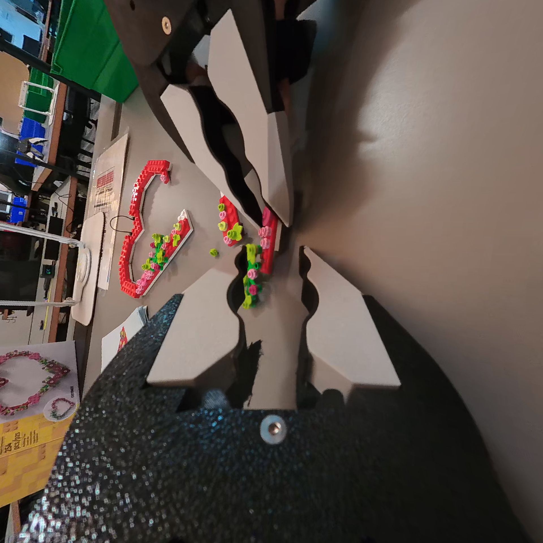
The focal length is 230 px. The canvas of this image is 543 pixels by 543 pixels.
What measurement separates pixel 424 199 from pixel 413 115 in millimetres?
47

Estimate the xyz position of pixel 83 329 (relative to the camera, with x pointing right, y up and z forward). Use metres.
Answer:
(-0.386, -0.119, 0.467)

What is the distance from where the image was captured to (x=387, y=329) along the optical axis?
7.9cm

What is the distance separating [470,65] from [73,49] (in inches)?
19.88

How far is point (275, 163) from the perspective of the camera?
0.410 feet

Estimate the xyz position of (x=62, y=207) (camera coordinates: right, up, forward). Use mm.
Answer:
(-1325, 408, 1445)

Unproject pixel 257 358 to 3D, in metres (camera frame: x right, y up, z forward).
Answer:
(-0.010, -0.065, 0.170)

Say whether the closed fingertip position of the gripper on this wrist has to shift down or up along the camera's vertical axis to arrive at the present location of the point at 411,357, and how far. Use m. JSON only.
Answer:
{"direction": "down", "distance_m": 0.042}

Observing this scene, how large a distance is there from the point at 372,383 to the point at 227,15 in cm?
15.2

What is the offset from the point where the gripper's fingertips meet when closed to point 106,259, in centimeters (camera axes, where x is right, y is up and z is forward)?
(-30.2, 0.7, 26.5)

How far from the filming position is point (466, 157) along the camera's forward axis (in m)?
0.10

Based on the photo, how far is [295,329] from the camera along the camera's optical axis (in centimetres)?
15.3

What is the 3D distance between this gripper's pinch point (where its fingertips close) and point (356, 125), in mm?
92

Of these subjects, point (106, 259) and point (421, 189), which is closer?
point (421, 189)

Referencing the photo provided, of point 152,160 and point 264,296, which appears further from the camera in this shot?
point 152,160

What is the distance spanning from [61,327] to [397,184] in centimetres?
200.1

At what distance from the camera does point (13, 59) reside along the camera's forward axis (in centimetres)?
125.4

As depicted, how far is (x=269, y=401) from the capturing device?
0.16 m

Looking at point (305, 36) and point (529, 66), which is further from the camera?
point (305, 36)

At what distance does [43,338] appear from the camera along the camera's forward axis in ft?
4.54

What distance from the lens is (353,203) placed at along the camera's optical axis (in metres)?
0.14

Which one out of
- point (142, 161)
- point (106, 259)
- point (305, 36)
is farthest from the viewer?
point (106, 259)

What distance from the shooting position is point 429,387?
6.2 centimetres

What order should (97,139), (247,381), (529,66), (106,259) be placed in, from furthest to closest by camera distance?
(97,139) → (106,259) → (247,381) → (529,66)

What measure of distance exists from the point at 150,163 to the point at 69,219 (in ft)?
4.84

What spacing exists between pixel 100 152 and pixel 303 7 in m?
0.59

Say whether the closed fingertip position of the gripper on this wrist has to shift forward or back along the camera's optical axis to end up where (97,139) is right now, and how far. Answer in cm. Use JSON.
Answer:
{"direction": "forward", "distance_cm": 40.3}
